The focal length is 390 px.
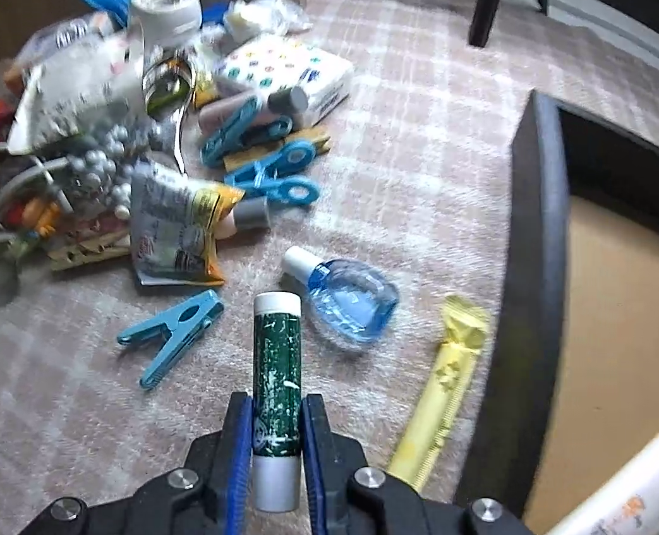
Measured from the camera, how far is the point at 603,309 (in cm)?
16.7

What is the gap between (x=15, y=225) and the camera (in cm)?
18.7

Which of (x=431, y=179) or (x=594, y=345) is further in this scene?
(x=431, y=179)

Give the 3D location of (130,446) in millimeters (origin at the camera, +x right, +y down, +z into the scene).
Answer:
(-91, 82, 150)

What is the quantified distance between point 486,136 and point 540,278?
11.8cm

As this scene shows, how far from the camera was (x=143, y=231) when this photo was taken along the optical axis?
0.560ft

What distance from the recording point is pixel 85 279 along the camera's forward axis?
18.8 cm

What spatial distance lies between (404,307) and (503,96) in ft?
0.564

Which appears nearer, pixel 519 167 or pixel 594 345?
pixel 594 345

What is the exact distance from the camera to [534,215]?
152 mm

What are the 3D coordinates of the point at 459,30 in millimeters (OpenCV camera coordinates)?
(113, -196, 269)

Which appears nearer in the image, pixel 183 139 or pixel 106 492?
pixel 106 492

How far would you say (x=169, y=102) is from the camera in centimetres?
22.7

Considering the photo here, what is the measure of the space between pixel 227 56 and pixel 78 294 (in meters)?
0.186

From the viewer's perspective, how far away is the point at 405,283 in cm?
17.9

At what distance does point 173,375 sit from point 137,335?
0.083ft

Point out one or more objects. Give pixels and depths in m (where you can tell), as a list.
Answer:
- yellow strip (438,387): 0.151 m
- black container (536,286): 0.136 m
- white tube (654,481)
- blue bottle (351,293): 0.170 m
- blue peg (174,339): 0.159 m

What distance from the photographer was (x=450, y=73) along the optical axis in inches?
9.55
